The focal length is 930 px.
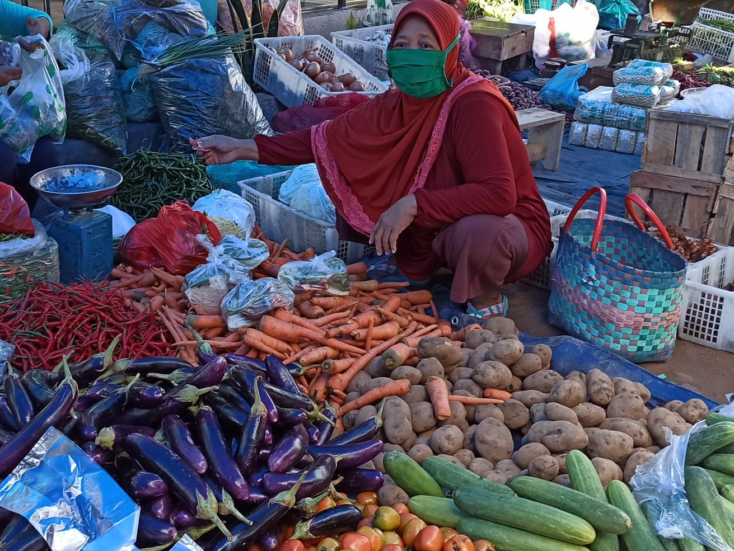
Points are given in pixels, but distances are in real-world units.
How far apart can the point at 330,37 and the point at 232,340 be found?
175 inches

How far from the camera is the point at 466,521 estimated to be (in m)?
2.80

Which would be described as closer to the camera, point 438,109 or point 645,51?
point 438,109

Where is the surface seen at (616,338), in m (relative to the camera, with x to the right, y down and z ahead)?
(1.03, 0.27, 4.08)

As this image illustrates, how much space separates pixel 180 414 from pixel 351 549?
69 cm

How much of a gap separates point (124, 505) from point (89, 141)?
333cm

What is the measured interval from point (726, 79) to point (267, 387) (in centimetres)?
604

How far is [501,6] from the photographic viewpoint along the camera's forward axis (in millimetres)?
9179

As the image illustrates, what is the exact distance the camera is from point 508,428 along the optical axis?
333cm

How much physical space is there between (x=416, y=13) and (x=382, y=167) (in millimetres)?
725

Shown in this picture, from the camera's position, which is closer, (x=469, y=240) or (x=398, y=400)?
(x=398, y=400)

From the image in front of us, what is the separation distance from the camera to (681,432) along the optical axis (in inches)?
129

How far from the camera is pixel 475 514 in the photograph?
2814 millimetres

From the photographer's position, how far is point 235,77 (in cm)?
568

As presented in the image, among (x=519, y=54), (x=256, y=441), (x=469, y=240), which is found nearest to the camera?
(x=256, y=441)

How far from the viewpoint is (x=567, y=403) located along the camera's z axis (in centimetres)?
336

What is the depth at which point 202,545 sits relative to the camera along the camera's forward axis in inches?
101

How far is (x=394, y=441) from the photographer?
322cm

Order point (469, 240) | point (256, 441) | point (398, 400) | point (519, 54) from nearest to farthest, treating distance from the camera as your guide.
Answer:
point (256, 441)
point (398, 400)
point (469, 240)
point (519, 54)

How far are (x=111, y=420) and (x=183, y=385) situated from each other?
0.25 m

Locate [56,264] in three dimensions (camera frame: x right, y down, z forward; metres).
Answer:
(-1.42, -0.05, 4.11)

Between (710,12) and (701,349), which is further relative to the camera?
(710,12)

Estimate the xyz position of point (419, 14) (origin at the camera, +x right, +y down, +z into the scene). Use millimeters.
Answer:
(210, -1104, 4037)
